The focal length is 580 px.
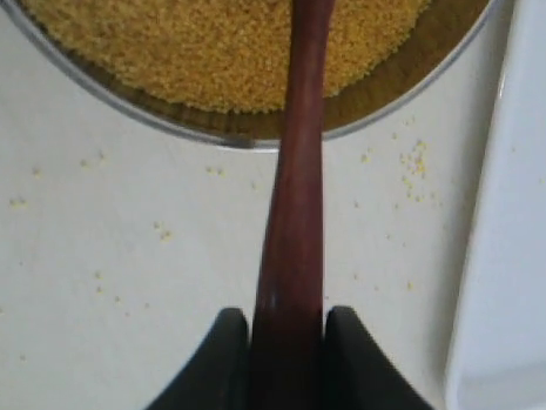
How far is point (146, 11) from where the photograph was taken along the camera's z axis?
5.36 inches

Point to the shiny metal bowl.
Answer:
[443,64]

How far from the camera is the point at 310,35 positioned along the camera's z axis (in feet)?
0.376

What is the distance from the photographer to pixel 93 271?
0.663ft

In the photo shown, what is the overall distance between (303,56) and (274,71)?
0.043 meters

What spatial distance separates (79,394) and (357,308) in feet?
0.385

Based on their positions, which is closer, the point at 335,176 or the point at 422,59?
the point at 422,59

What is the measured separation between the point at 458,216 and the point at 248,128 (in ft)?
0.493

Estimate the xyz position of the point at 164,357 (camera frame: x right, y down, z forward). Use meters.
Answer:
(-0.041, 0.058, 0.224)

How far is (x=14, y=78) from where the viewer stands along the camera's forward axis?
6.82 inches

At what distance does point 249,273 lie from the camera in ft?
0.746

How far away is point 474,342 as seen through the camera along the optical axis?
290 mm

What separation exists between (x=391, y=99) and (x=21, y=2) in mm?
89

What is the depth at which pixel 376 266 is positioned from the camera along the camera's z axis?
252 mm

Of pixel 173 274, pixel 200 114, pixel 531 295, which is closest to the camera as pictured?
pixel 200 114

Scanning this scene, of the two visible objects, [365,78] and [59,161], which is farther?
[59,161]

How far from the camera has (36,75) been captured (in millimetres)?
175

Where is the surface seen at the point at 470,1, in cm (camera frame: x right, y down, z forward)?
(5.4, -5.6, 15.7)

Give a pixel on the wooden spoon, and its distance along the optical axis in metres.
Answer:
(298,234), 0.106 metres
